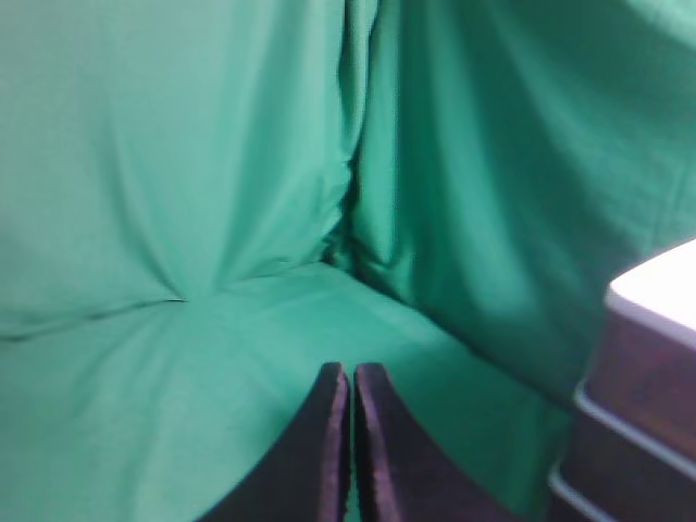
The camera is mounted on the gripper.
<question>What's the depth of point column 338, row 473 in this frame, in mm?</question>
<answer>Estimated at 79 mm.</answer>
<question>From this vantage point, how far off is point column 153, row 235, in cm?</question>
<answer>I'd say 83.5 cm.</answer>
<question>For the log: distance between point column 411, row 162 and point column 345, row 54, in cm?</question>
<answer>Best guess: 20.9 cm.</answer>
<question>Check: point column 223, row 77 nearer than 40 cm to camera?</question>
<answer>No</answer>
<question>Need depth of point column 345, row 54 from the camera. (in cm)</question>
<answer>Estimated at 88.4 cm.</answer>
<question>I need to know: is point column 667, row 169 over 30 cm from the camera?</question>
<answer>Yes</answer>
